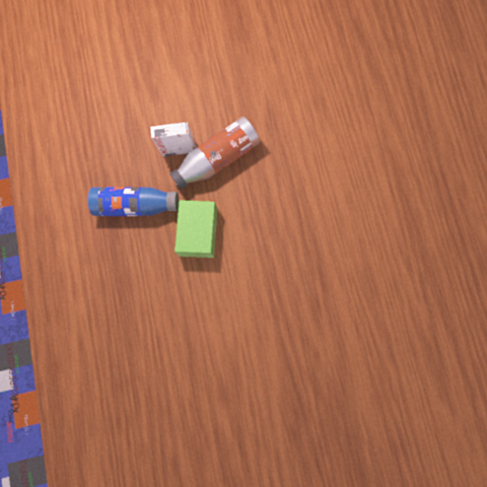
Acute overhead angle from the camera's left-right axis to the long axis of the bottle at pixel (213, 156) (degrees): 36
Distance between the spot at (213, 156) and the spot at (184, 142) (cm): 5.4
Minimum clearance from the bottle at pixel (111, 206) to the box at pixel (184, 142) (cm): 6.2
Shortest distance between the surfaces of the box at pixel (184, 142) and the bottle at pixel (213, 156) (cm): 0.6
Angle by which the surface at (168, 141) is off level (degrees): 90
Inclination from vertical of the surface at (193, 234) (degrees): 90
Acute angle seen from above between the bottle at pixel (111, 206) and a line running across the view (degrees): 1
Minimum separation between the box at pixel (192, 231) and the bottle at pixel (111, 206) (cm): 0.6
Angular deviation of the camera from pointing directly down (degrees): 13
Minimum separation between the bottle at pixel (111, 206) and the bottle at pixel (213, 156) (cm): 0.7
